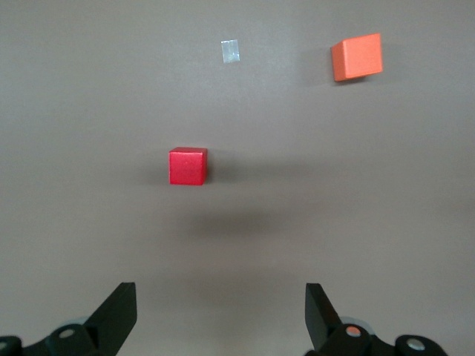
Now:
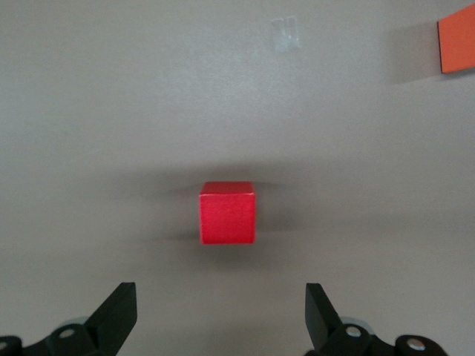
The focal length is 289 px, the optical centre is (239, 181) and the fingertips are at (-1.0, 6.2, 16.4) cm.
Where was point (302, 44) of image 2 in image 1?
[241, 58]
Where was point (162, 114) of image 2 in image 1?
[149, 100]
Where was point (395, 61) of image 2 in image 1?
[303, 72]
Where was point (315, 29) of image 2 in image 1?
[250, 49]
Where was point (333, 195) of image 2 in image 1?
[261, 159]
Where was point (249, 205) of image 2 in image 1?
[200, 160]
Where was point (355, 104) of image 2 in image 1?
[276, 100]
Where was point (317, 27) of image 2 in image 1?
[251, 47]
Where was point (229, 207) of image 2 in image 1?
[187, 161]
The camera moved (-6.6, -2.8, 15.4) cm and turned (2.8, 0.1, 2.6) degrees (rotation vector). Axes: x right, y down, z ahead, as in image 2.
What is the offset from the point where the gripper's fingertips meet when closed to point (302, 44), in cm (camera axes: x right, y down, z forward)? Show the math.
Match in image 1: (241, 58)
Lens distortion: small
Corrected for the turn = (241, 58) rotated by (-2.8, -0.1, -2.6) degrees = (235, 74)
Shift in x = 235 - 302 = -67 px
Pixels from centre = 235 - 239 = -4 px
Depth = (focal length * move right - pixels from centre * move ahead) / shift = (289 * (-6.6) - (-4) * 15.4) / (-67) = (-1907.4 - (-61.6)) / (-67) = -1845.8 / (-67) = 27.5 cm
Right of the camera = (x - centre x) * depth / focal length = (302 - 239) * 27.5 / 289 = 6.0 cm
Down from the camera = (y - centre y) * depth / focal length = (44 - 181) * 27.5 / 289 = -13.0 cm
Offset = (right, down, depth) - fingertips = (6.0, -13.0, 27.5) - (-1.0, 6.2, 16.4) = (7.0, -19.2, 11.1) cm
Would the fingertips close on that exact spot? no
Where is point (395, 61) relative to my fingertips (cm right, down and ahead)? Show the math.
Match in image 1: (303, 72)
Lens distortion: small
Corrected for the turn = (303, 72) rotated by (-2.8, -0.1, -2.6) degrees = (297, 85)
Shift in x = 297 - 395 = -98 px
Pixels from centre = 297 - 239 = 58 px
Depth = (focal length * move right - pixels from centre * move ahead) / shift = (289 * (-6.6) - 58 * 15.4) / (-98) = (-1907.4 - 893.2) / (-98) = -2800.6 / (-98) = 28.6 cm
Right of the camera: about 15.7 cm
Down from the camera: about -12.1 cm
Offset = (right, down, depth) - fingertips = (15.7, -12.1, 28.6) - (-1.0, 6.2, 16.4) = (16.7, -18.3, 12.2) cm
Would the fingertips close on that exact spot? no
